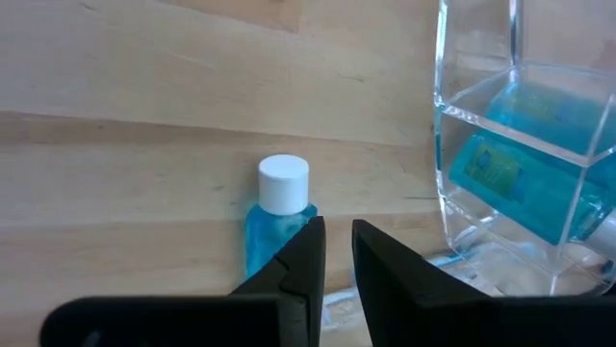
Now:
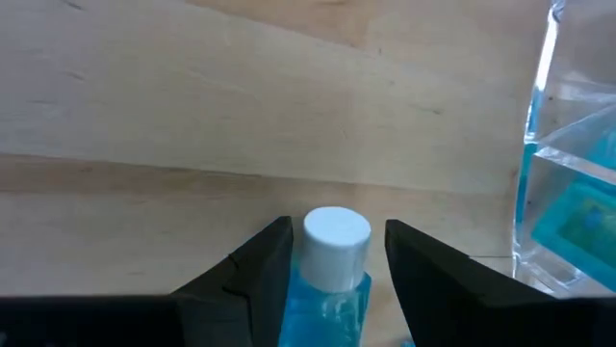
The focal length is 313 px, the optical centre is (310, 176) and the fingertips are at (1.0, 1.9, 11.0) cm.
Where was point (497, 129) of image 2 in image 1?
[411, 92]
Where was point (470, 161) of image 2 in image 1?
[392, 118]
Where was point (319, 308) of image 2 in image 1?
[275, 229]
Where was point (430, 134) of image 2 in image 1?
[357, 97]
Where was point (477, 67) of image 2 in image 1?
[388, 44]
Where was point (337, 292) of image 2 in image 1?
[288, 215]
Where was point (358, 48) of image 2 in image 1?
[294, 33]
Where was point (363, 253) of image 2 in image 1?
[304, 183]
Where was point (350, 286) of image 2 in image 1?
[297, 210]
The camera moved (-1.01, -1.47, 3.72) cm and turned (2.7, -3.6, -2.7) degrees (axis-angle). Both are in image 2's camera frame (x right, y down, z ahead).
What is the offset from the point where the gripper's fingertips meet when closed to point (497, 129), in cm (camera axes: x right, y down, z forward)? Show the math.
Same point in image 1: (411, 92)
Lens distortion: small
Corrected for the turn = (411, 92) rotated by (-2.7, 3.6, 2.7) degrees = (435, 111)
Shift in x = 435 - 497 = -62 px
Pixels from centre = 435 - 310 = 125 px
Depth = (focal length × move right - pixels from centre × move ahead) / shift = (313 × (-1.01) - 125 × 3.72) / (-62) = (-316.13 - 465) / (-62) = -781.13 / (-62) = 12.6 cm
Right of the camera = (x - centre x) × depth / focal length = (497 - 310) × 12.6 / 313 = 7.5 cm
Down from the camera = (y - centre y) × depth / focal length = (129 - 176) × 12.6 / 313 = -1.9 cm
Offset = (right, down, depth) - fingertips = (7.5, -1.9, 12.6) - (1.0, 1.9, 11.0) = (6.5, -3.8, 1.6) cm
Would the fingertips close on that exact spot? no
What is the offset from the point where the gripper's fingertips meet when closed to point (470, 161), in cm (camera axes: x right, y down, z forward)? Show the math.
Same point in image 1: (392, 118)
Lens distortion: small
Corrected for the turn = (392, 118) rotated by (-2.7, 3.6, 2.7) degrees = (415, 137)
Shift in x = 415 - 470 = -55 px
Pixels from centre = 415 - 310 = 105 px
Depth = (focal length × move right - pixels from centre × move ahead) / shift = (313 × (-1.01) - 105 × 3.72) / (-55) = (-316.13 - 390.6) / (-55) = -706.73 / (-55) = 12.8 cm
Right of the camera = (x - centre x) × depth / focal length = (470 - 310) × 12.8 / 313 = 6.5 cm
Down from the camera = (y - centre y) × depth / focal length = (161 - 176) × 12.8 / 313 = -0.6 cm
Offset = (right, down, depth) - fingertips = (6.5, -0.6, 12.8) - (1.0, 1.9, 11.0) = (5.5, -2.5, 1.8) cm
Would the fingertips close on that exact spot? no
